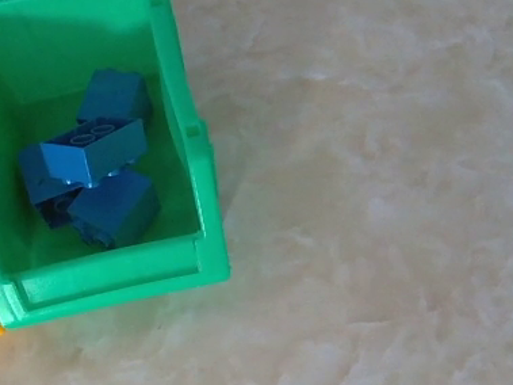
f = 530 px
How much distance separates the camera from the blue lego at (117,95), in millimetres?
About 319 millimetres
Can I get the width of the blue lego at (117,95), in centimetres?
About 3.8 centimetres
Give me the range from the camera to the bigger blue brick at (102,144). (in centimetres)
About 27.3 centimetres
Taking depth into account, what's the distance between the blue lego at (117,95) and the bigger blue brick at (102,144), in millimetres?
About 60 millimetres
